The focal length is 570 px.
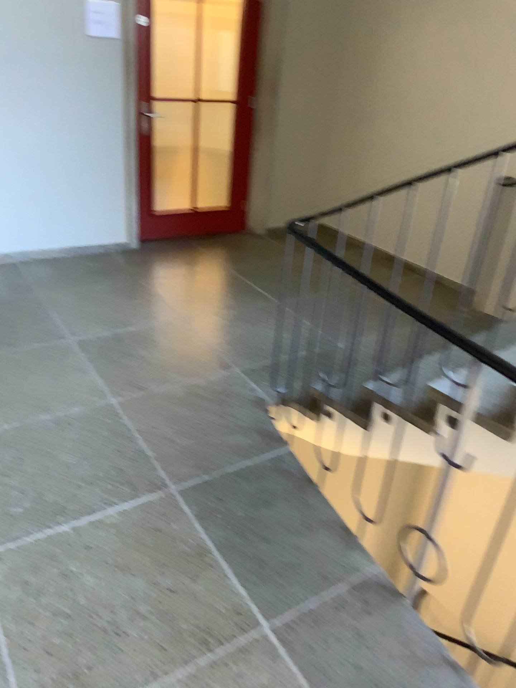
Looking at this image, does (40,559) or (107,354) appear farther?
(107,354)

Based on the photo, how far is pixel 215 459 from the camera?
2422mm

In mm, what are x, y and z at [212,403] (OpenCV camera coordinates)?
(-219, 326, 2795)

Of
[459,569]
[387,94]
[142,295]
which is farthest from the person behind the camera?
[387,94]

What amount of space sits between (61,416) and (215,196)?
9.49ft

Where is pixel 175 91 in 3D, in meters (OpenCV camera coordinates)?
(-0.63, -1.86, 4.34)

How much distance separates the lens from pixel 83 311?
11.7 feet

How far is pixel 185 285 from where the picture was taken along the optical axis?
13.4 feet

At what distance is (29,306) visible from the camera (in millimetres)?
3568

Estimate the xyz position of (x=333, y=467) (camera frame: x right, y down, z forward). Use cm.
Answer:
(30, 52, 226)

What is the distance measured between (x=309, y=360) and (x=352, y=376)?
0.90ft

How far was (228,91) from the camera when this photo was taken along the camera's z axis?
4.59 meters

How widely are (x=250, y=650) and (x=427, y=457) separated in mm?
960

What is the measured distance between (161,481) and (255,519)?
413 millimetres

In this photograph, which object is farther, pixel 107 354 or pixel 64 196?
pixel 64 196

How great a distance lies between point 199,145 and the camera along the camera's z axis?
4668mm

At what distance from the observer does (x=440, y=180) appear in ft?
14.3

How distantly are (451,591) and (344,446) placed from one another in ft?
1.93

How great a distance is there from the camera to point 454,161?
425cm

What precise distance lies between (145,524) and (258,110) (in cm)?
375

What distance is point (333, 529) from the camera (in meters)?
2.11

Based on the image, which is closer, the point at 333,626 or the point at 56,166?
the point at 333,626

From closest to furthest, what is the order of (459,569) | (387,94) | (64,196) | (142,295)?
1. (459,569)
2. (142,295)
3. (64,196)
4. (387,94)
